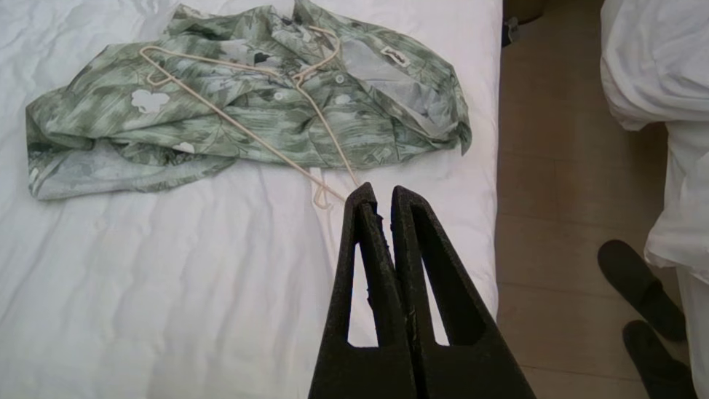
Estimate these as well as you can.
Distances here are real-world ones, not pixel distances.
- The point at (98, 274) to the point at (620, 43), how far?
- ~1100mm
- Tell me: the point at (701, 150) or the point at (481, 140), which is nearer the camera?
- the point at (481, 140)
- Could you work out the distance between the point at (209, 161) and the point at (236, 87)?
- ~110mm
